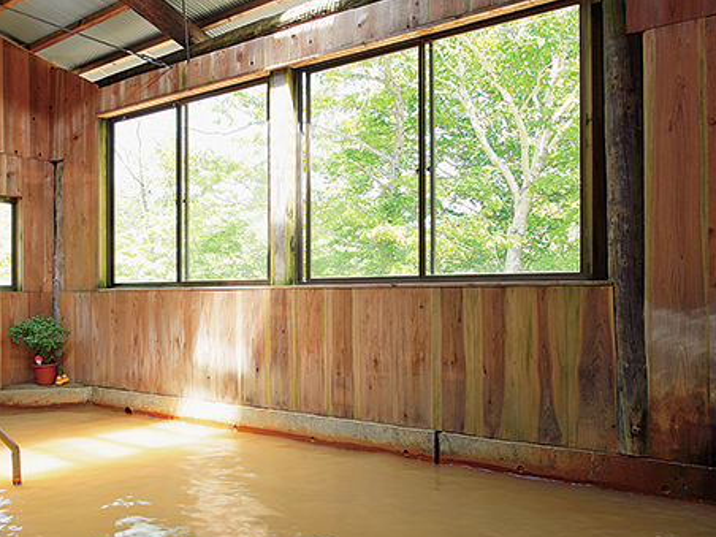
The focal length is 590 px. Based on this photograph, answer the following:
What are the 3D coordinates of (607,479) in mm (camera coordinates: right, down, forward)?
(1282, 1085, 2958)

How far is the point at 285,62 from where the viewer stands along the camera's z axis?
14.5 ft

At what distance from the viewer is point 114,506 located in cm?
273

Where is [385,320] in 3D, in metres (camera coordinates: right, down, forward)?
(0.18, 0.35, 3.84)

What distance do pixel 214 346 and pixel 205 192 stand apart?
1435 mm

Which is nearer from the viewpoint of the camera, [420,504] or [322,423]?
[420,504]

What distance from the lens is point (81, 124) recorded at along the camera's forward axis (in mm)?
5965

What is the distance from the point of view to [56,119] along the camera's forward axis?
6133 millimetres

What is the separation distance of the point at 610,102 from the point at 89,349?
5.02 metres

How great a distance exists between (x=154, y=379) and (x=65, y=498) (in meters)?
2.42

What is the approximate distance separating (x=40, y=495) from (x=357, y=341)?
1989 millimetres

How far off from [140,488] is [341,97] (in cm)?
310

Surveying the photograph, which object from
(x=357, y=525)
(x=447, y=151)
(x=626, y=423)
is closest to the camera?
(x=357, y=525)

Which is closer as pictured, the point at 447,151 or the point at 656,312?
the point at 656,312

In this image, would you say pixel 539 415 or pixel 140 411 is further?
pixel 140 411

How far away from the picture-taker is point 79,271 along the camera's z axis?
232 inches

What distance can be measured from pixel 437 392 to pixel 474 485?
68 centimetres

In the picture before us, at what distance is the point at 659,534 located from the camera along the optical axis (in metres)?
2.32

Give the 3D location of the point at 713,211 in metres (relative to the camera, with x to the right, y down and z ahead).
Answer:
(1.67, -0.26, 2.76)

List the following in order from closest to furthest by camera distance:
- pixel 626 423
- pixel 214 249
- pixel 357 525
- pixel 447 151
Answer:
pixel 357 525
pixel 626 423
pixel 447 151
pixel 214 249

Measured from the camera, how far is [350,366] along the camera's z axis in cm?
399

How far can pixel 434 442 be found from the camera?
355cm

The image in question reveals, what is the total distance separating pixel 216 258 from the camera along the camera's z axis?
5057mm
